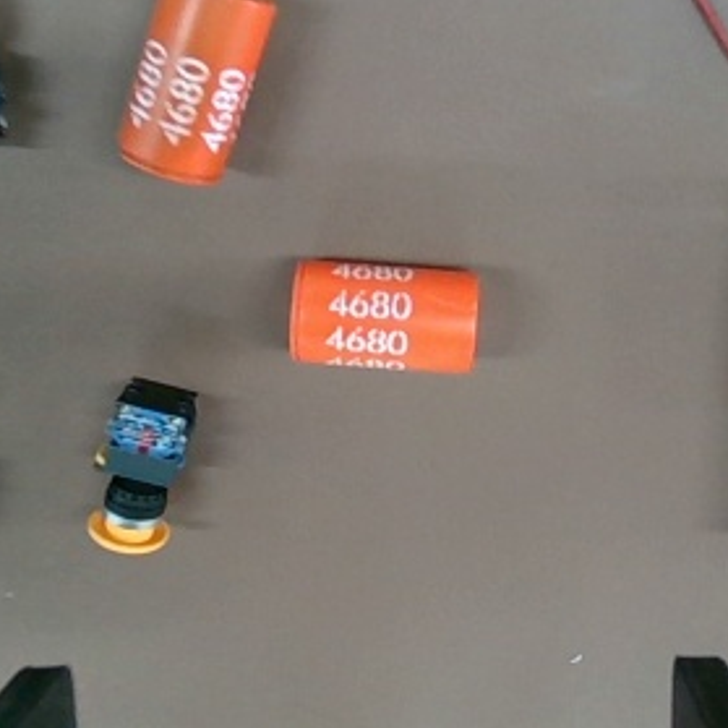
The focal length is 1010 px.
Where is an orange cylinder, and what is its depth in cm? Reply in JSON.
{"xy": [212, 22], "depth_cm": 39.4}
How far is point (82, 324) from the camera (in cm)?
48.0
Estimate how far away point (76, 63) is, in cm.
43.8
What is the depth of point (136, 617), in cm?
53.8
